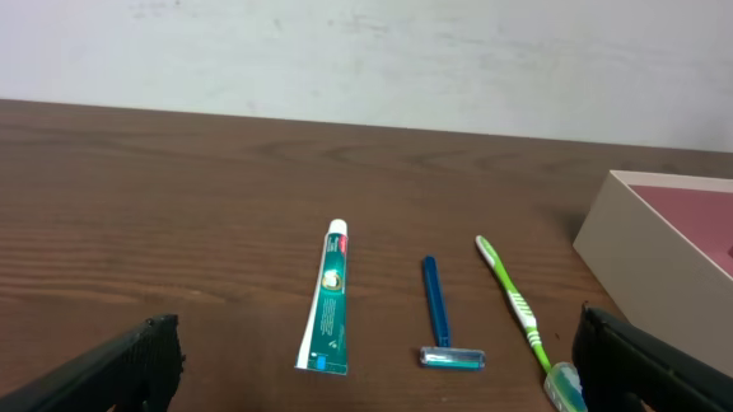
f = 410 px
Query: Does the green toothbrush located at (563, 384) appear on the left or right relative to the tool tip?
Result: Right
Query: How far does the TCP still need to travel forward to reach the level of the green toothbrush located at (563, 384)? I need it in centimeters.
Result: About 11.1 centimeters
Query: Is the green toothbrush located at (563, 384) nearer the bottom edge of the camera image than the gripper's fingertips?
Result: Yes
